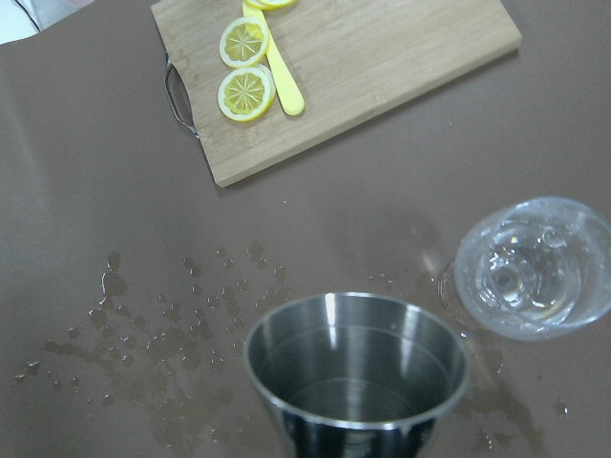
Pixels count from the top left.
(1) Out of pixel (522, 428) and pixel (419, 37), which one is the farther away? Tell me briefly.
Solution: Pixel (419, 37) is farther.
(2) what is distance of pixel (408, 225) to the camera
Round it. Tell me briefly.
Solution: Looks like 17 inches.
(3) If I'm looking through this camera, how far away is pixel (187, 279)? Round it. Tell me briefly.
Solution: 18 inches.
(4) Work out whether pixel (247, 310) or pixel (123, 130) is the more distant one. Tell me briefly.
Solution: It's pixel (123, 130).
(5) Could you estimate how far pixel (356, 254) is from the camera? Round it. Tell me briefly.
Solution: Pixel (356, 254) sits about 17 inches away.
